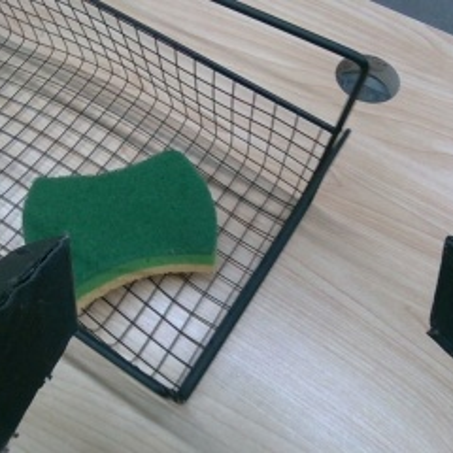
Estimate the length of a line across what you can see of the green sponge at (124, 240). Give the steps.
True size ≈ 6.1 cm
Edges: (105, 174), (136, 278)
Size in the image = √((136 - 105)² + (278 - 174)²) = 109 px
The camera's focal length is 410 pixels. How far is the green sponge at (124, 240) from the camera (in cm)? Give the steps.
Distance from the camera = focal length × true size / size in the image = 410 × 6.1 / 109 = 22.9 cm
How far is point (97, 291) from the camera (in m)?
0.212
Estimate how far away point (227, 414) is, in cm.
21.1
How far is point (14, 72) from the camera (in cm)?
29.9
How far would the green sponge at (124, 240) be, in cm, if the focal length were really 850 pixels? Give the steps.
Distance from the camera = focal length × true size / size in the image = 850 × 6.1 / 109 = 47.6 cm
